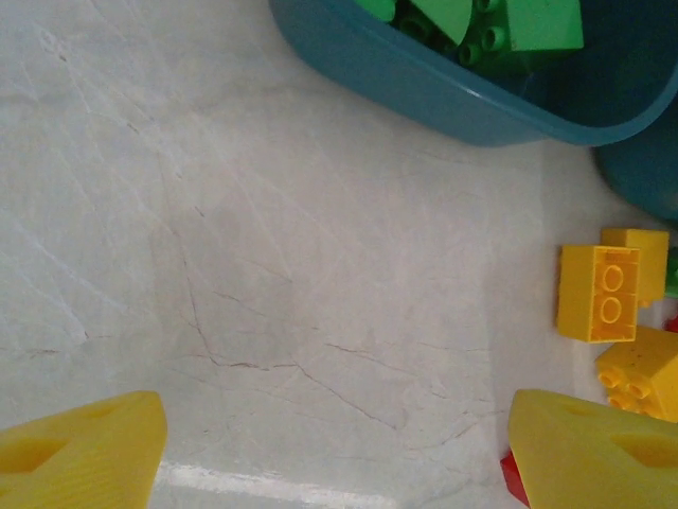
Input: Could you check if the green lego at x=516, y=36 is to the left or right of the yellow brick at x=639, y=370 in this image?
Output: left
Input: Should the gripper translate right or left in the image frame to decrease separation from the yellow lego at x=599, y=275?
Output: right
Input: To get to the red lego at x=506, y=471 in this view, which way must the yellow brick at x=639, y=370 slide, left or right?
Output: left
Input: For the gripper to back away from the green lego at x=516, y=36, is the correct image-space direction up or down?
Output: down
Input: If the green lego at x=516, y=36 were slid to the yellow lego at x=599, y=275, which way would it move in the image, down or up?
Output: down
Input: Would the fingertips undershoot the red lego at x=506, y=471 if the gripper advanced 19 cm?
Output: no
